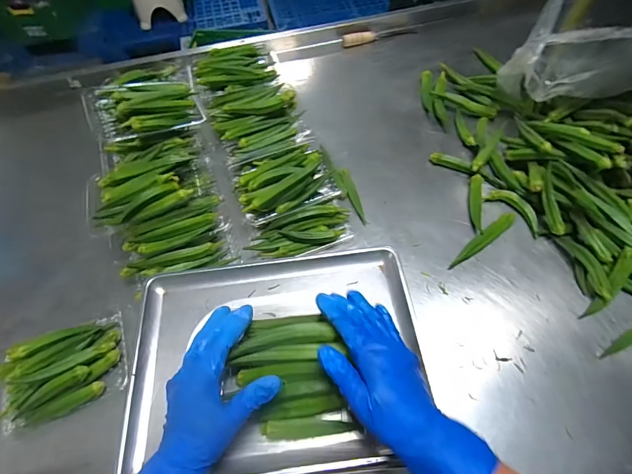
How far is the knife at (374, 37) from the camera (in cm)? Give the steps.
Edges: (341, 44), (415, 30)
Real span across the line of sight ≈ 19.5 cm
Span in the image = √((415 - 341)² + (44 - 30)²) = 75 px
Focal length ≈ 360 px
Depth = focal length · real span / span in the image = 360 · 19.5 / 75 = 93.6 cm
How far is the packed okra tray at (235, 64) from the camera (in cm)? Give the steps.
Edges: (197, 82), (275, 71)
Real span across the line of sight ≈ 17.6 cm
Span in the image = √((275 - 197)² + (82 - 71)²) = 79 px
Depth = focal length · real span / span in the image = 360 · 17.6 / 79 = 80.2 cm
